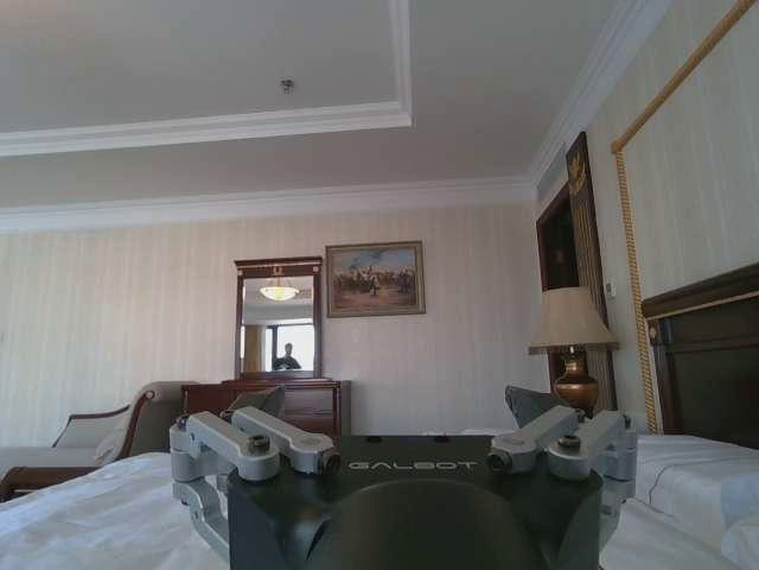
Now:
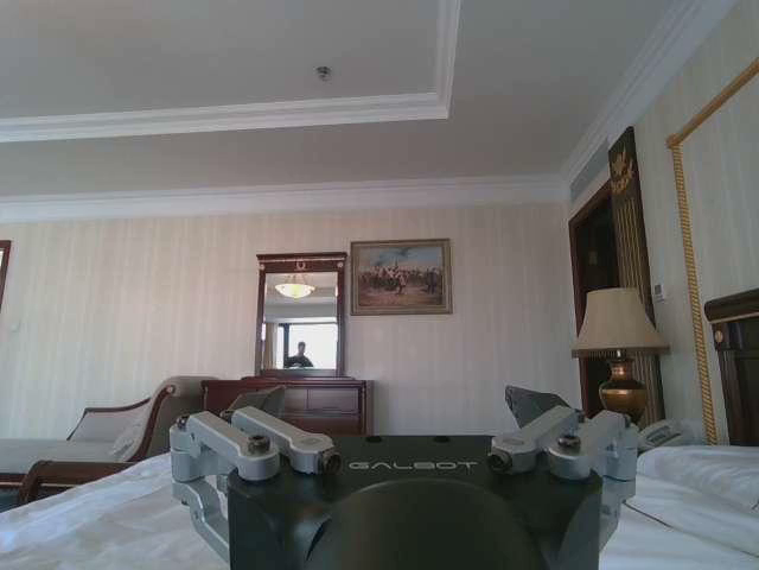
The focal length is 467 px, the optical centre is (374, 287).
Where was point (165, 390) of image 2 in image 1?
[144, 395]
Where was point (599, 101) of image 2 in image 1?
[555, 107]
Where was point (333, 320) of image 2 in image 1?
[312, 322]
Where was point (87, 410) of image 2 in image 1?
[71, 417]
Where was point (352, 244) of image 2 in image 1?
[327, 248]
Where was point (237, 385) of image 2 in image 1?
[218, 388]
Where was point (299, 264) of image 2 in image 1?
[276, 269]
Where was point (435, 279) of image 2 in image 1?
[408, 280]
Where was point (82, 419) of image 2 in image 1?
[67, 426]
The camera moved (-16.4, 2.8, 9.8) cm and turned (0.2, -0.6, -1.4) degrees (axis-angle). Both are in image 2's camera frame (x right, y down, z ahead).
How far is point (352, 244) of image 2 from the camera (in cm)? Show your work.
In image 1: (327, 248)
Lens distortion: small
Without the rotation = (327, 248) rotated by (-0.2, 0.6, 1.4) degrees = (333, 249)
Parallax in x = 333 - 352 = -19 px
Pixels from centre = 333 - 374 = -41 px
Depth = (focal length * move right - pixels from centre * move ahead) / parallax = (467 * (-16.4) - (-41) * 9.8) / (-19) = (-7658.8 - (-401.8)) / (-19) = -7257 / (-19) = 381.9 cm
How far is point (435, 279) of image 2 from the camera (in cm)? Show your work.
In image 1: (408, 280)
Lens distortion: small
Without the rotation = (408, 280) rotated by (-0.2, 0.6, 1.4) degrees = (413, 283)
Parallax in x = 413 - 435 = -22 px
Pixels from centre = 413 - 374 = 39 px
Depth = (focal length * move right - pixels from centre * move ahead) / parallax = (467 * (-16.4) - 39 * 9.8) / (-22) = (-7658.8 - 382.2) / (-22) = -8041 / (-22) = 365.5 cm
